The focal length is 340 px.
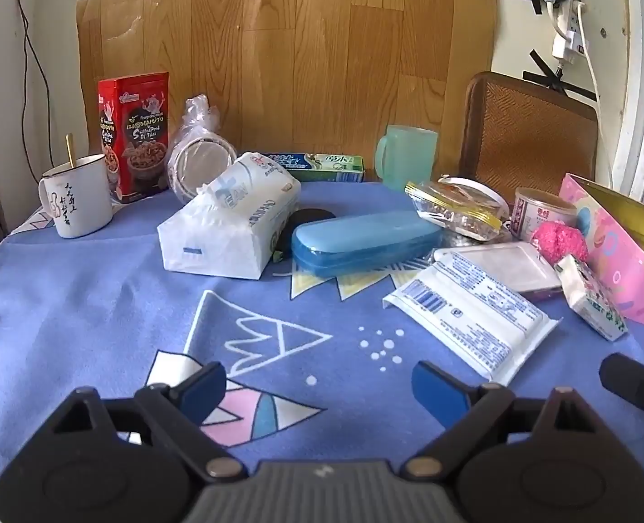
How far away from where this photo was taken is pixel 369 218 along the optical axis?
0.963 ft

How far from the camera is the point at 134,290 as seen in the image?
242 mm

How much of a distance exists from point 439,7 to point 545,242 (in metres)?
0.460

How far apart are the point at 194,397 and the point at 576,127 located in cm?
78.6

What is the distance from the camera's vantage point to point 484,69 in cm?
50.2

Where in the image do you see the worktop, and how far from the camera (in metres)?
[88,275], 0.259 metres

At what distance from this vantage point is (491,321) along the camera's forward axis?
0.654 ft

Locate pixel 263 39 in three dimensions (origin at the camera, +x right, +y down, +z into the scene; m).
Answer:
(-0.098, -0.378, 0.478)

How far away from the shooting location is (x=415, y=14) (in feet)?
1.485

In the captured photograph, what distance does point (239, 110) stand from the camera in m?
0.541

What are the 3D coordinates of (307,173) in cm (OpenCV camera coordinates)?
(-2.3, -13.9, 52.0)

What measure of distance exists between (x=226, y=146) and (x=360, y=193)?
199 mm

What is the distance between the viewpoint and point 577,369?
183 mm

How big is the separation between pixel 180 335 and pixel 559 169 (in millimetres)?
731

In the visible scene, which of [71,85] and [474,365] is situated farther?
[71,85]

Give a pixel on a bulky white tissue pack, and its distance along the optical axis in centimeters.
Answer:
(229, 221), 24.4 centimeters

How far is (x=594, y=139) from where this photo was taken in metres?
0.529

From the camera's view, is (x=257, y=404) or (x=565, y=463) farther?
(x=257, y=404)

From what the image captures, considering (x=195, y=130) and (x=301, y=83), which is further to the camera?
(x=301, y=83)
